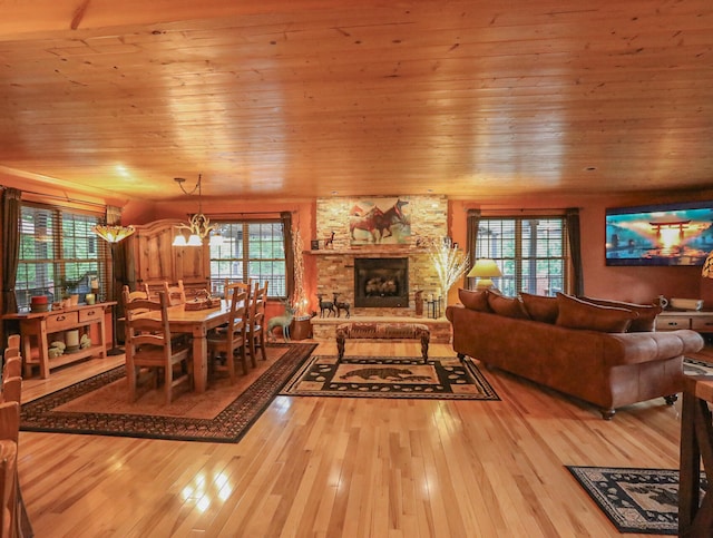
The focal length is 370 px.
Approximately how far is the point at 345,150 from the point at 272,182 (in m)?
1.96

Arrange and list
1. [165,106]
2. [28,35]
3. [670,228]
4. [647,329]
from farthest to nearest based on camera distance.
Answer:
[670,228], [647,329], [165,106], [28,35]

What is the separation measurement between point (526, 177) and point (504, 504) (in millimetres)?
4381

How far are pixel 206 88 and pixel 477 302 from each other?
3684mm

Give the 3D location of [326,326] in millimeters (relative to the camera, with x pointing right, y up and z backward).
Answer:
(-513, -1006, -6453)

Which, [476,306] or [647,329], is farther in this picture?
[476,306]

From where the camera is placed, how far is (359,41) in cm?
194

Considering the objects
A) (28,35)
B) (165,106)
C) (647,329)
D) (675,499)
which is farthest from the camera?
(647,329)

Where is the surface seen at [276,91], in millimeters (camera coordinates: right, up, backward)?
(-544, 1210, -2539)

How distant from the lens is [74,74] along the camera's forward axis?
2279 mm

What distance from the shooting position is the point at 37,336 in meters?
4.49

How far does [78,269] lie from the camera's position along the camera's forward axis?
5.63 meters

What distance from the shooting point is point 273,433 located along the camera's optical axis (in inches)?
117

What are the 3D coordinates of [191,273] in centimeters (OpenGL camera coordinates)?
(-295, -8, -662)

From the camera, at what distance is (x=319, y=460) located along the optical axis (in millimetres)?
2572

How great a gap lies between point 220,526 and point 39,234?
16.6 ft

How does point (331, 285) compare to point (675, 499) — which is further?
point (331, 285)

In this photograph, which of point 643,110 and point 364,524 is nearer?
point 364,524

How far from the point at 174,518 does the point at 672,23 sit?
11.8ft

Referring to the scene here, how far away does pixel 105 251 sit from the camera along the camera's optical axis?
6.05 meters

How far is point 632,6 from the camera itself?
5.50 ft

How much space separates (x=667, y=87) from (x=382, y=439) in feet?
10.4

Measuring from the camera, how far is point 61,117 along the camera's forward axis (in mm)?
2967
